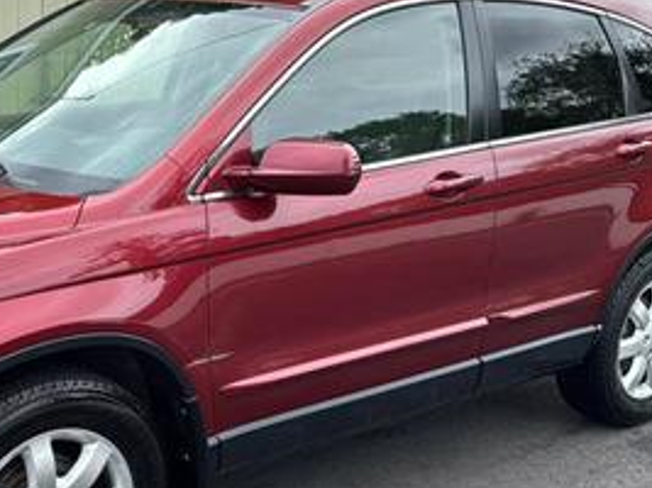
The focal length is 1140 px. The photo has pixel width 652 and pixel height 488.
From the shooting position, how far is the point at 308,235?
321 cm

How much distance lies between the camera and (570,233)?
13.5 feet

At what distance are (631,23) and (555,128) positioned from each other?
2.41ft

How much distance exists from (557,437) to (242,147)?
2.11 m

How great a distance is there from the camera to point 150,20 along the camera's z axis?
3.67 m

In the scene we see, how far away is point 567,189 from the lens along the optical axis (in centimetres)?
405

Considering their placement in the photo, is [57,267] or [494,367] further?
[494,367]

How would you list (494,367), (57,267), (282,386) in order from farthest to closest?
(494,367) > (282,386) > (57,267)

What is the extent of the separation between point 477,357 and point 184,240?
133 cm

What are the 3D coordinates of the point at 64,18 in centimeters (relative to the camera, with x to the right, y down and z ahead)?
(-94, -82, 405)

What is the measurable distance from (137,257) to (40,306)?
0.30 m

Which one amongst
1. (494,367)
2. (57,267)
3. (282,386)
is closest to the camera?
(57,267)

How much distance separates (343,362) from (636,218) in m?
1.51

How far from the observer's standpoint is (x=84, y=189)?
292cm

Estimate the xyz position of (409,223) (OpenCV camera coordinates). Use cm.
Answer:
(24, -6, 350)

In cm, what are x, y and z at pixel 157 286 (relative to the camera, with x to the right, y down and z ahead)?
(-42, 11, 286)

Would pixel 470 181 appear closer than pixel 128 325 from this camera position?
No

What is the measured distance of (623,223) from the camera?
4321 mm

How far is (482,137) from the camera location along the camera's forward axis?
12.5 feet

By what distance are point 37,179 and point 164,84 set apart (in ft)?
1.69

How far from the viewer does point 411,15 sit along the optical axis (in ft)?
12.1

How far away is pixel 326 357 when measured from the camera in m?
3.34

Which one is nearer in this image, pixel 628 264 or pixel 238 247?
pixel 238 247
